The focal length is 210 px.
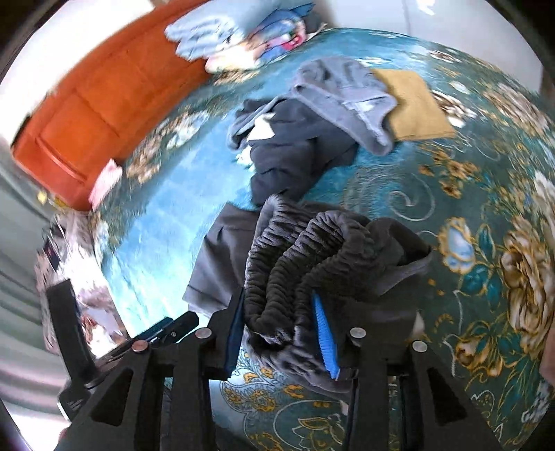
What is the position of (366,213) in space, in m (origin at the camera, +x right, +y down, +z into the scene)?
(0.136, -0.040, 0.304)

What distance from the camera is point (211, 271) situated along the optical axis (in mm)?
280

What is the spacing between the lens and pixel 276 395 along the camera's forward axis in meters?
0.235

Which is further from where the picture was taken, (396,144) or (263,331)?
(396,144)

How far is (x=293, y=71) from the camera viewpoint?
1.997 ft

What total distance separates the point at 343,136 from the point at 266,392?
0.420 m

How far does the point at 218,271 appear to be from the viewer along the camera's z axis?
10.79 inches

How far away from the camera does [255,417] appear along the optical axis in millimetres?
228

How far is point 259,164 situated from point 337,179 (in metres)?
0.136

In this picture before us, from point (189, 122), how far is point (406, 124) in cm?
74.3

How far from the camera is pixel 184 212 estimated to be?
45.5 cm

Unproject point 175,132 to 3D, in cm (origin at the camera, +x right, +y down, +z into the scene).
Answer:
(-40.2, -42.6, 70.1)

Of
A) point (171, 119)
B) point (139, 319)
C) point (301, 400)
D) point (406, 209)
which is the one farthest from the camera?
point (171, 119)

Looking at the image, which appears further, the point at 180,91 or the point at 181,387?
the point at 180,91

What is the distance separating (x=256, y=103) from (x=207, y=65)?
2.414 feet

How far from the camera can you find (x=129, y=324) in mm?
385

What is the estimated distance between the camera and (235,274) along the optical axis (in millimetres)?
265

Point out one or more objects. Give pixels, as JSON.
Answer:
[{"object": "orange headboard", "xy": [86, 103]}]
